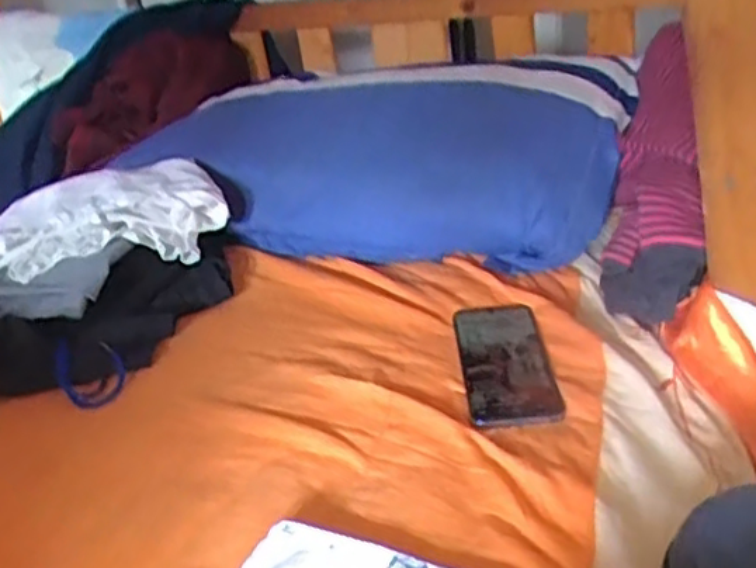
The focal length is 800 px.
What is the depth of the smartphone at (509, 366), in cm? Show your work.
Edge pixels: (498, 305), (520, 425)
True size across the line of sight ≈ 10.8 cm
Size in the image = √((520 − 498)² + (425 − 305)²) = 122 px
Depth = focal length × true size / size in the image = 800 × 10.8 / 122 = 70.8 cm
